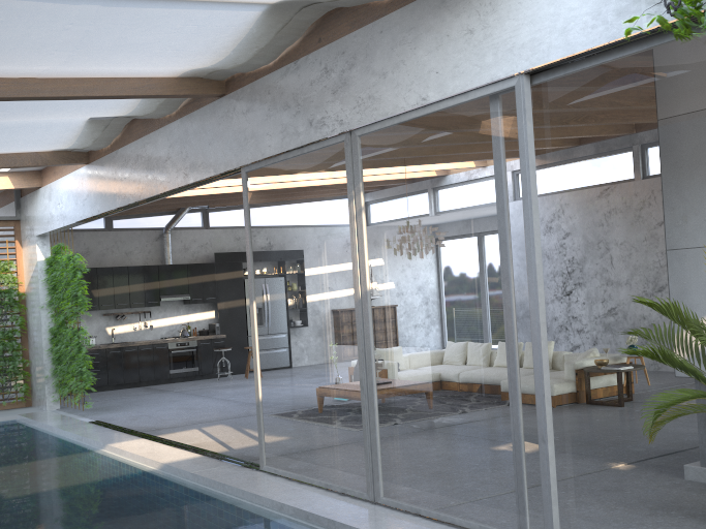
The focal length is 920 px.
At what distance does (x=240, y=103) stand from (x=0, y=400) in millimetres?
8978

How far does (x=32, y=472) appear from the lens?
9.26 m

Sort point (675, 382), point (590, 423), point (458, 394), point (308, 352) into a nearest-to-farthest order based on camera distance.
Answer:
point (675, 382), point (590, 423), point (458, 394), point (308, 352)

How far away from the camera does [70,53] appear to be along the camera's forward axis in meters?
6.74

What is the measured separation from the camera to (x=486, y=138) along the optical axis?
217 inches

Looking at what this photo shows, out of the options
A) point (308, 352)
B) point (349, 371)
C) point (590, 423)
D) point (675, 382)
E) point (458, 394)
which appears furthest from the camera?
point (308, 352)

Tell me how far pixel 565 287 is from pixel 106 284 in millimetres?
13517

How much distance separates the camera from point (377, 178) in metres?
6.49

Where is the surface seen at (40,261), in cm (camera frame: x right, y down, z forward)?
(-490, -4, 1448)

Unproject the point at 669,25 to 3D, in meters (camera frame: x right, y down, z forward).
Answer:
(1.49, -1.13, 4.31)

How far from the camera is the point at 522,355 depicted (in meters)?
5.30

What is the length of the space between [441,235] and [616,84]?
5.18 ft

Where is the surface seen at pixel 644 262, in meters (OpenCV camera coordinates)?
(1.49, -0.01, 4.65)

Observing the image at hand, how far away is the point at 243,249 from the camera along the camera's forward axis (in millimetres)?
19267

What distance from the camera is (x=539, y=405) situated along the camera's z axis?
205 inches

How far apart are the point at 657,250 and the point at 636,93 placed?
81 centimetres

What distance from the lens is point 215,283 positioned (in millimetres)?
18509

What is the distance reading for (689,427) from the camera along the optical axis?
4446 millimetres

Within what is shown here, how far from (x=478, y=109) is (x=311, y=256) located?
224 centimetres

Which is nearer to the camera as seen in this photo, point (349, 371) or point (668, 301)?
point (668, 301)

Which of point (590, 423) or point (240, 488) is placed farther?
point (240, 488)

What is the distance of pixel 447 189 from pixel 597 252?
124 centimetres

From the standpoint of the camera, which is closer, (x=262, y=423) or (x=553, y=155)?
(x=553, y=155)
